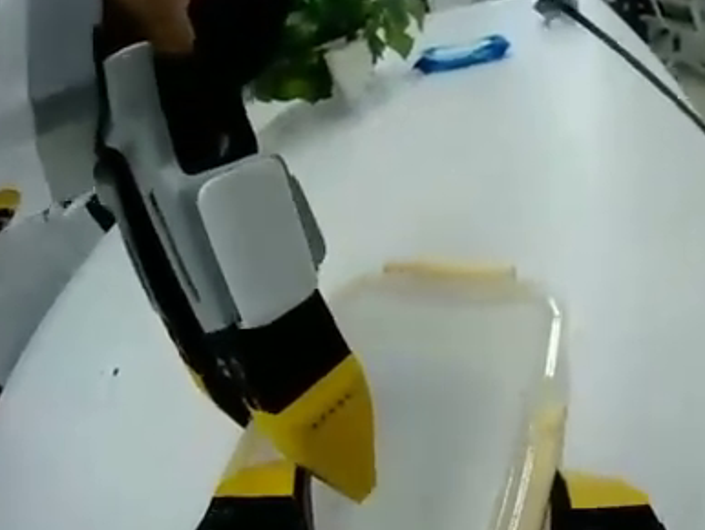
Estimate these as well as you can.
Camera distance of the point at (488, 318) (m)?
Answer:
About 0.220 m
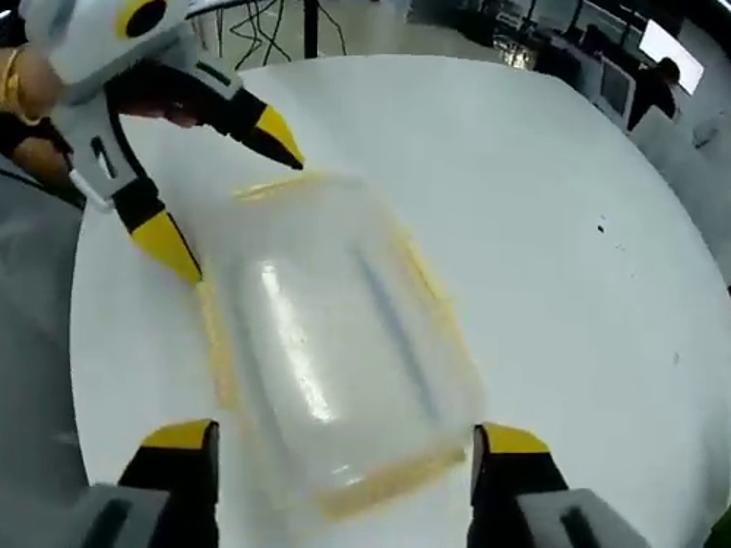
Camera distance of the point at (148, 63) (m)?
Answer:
About 0.109 m
